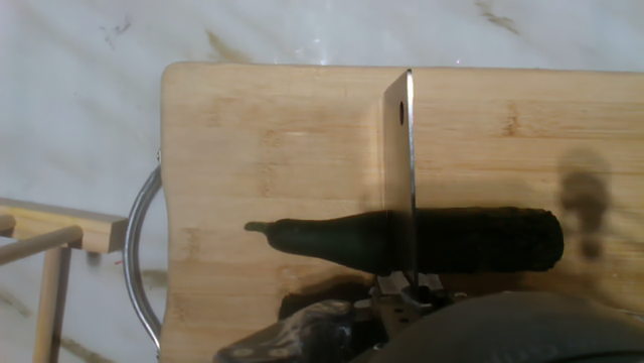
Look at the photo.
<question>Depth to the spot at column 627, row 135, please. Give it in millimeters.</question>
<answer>261mm</answer>
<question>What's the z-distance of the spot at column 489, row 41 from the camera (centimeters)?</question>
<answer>28.0cm</answer>
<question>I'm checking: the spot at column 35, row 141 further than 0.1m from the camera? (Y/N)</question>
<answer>Y</answer>
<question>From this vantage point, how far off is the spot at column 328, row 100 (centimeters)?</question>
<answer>26.4cm</answer>
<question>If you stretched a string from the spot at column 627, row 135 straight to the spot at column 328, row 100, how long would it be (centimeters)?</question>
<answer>17.2cm</answer>
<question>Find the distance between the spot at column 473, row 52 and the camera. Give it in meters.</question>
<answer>0.280m</answer>
